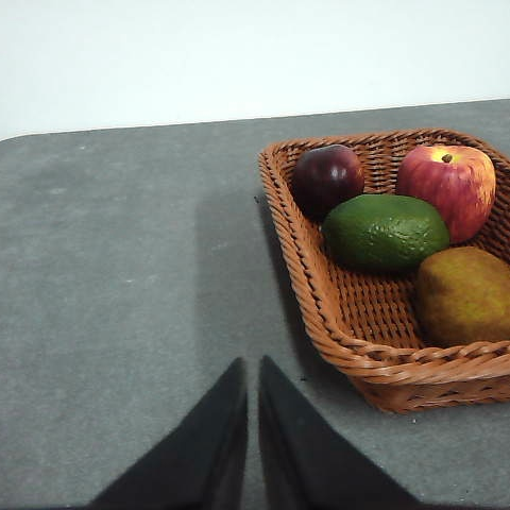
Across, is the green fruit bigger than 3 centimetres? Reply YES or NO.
YES

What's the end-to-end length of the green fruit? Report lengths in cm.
My estimate is 8.3 centimetres.

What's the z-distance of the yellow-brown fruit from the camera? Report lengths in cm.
Its depth is about 25.5 centimetres.

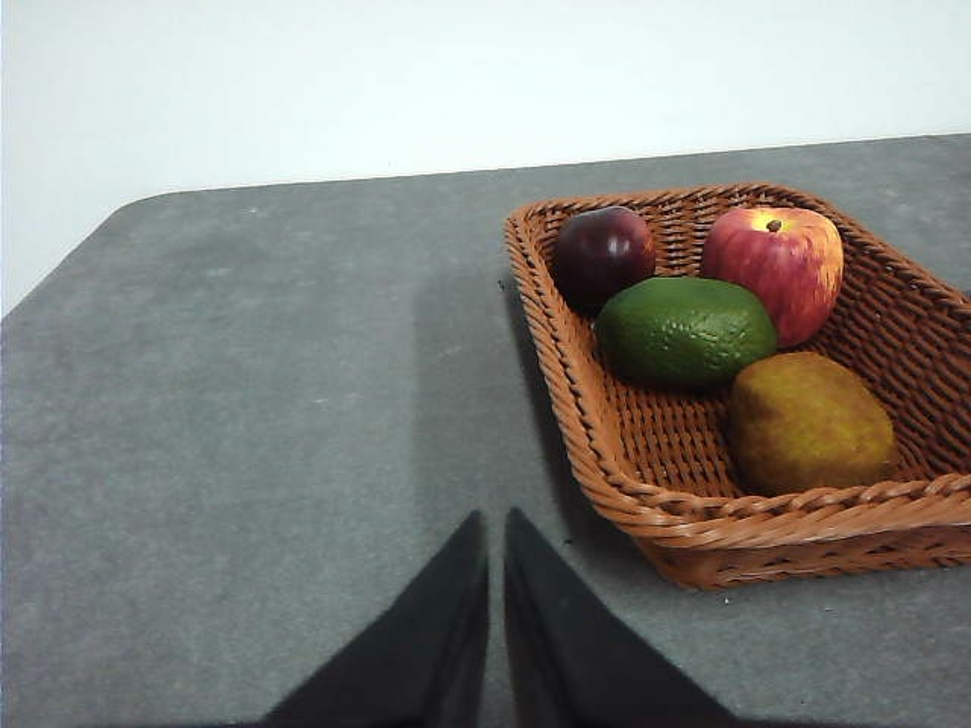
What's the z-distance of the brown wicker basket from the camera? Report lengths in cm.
Its depth is about 20.3 centimetres.

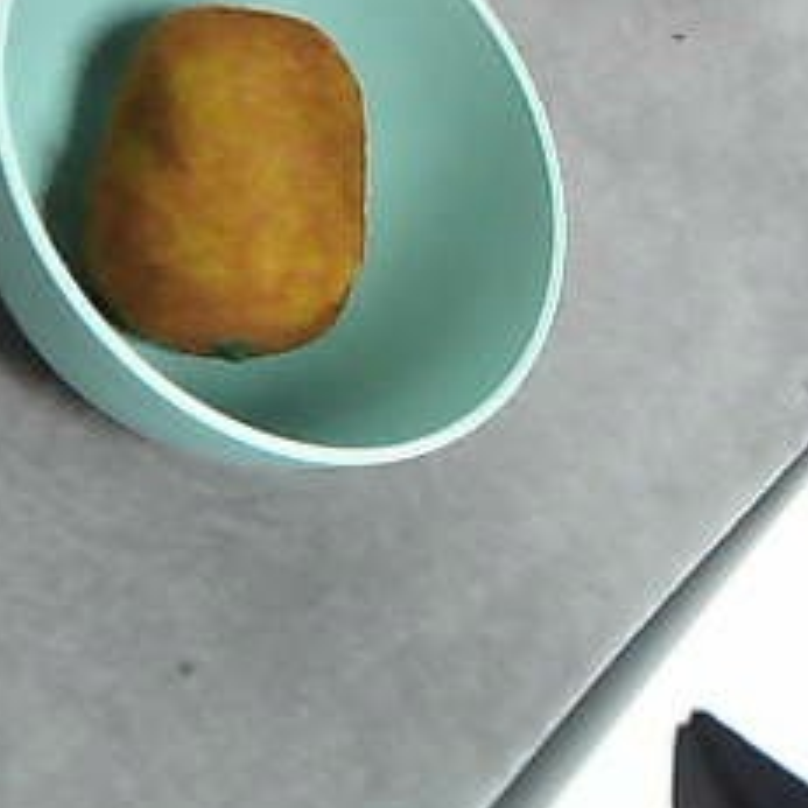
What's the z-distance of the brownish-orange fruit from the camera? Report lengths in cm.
Its depth is about 29.0 centimetres.

